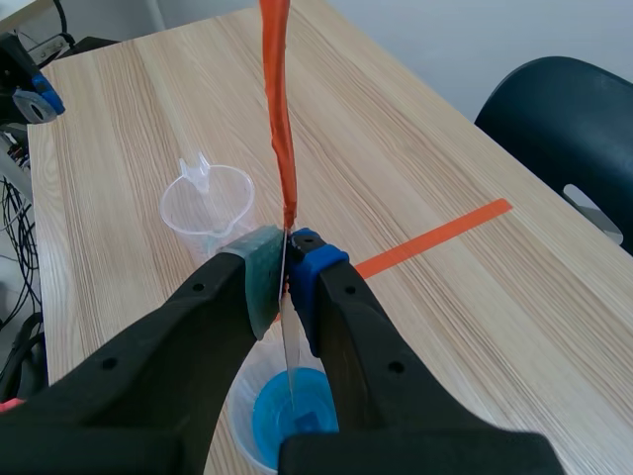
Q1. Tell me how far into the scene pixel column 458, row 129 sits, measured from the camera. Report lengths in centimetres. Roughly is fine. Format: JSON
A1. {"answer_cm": 55}

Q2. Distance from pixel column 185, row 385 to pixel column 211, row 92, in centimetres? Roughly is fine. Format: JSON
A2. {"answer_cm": 64}

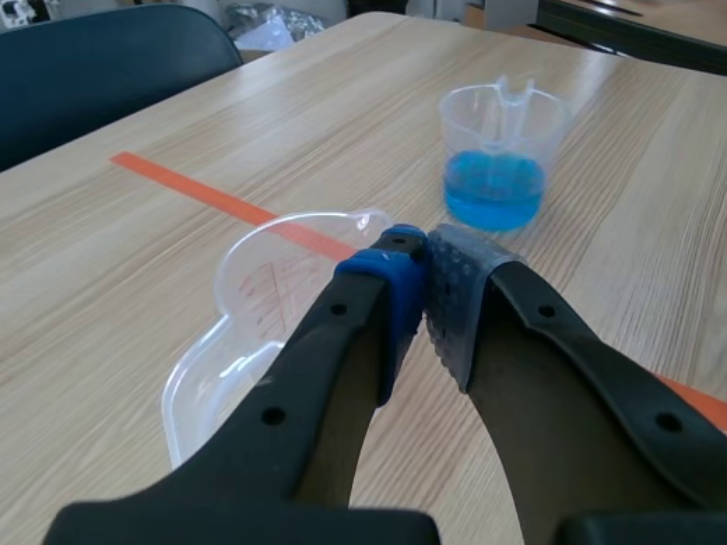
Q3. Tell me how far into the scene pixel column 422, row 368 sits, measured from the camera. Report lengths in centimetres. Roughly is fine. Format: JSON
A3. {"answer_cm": 32}

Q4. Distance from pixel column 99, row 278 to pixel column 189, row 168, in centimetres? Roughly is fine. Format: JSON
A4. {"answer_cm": 15}

